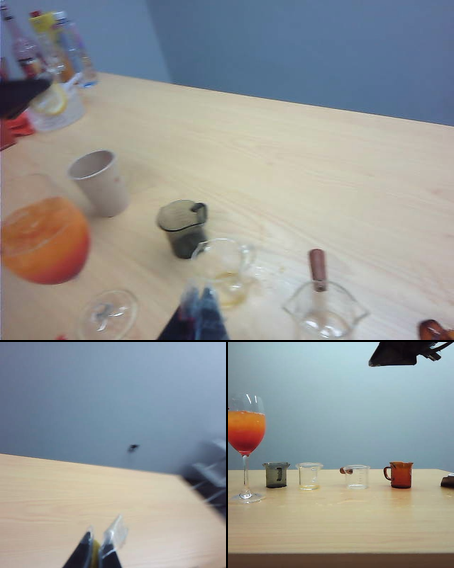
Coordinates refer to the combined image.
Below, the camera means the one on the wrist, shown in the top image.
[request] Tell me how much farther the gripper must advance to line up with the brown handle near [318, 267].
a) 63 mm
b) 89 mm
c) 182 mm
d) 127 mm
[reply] c) 182 mm
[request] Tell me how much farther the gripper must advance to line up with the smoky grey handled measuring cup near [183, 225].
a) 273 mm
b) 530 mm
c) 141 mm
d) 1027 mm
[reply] a) 273 mm
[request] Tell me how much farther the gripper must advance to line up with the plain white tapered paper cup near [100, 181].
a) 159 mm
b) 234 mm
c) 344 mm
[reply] c) 344 mm
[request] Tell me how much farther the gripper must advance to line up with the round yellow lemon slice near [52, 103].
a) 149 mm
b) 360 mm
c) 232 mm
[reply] b) 360 mm
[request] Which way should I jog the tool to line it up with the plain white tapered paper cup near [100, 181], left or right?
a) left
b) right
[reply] a) left
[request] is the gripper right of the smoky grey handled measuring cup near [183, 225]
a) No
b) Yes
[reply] b) Yes
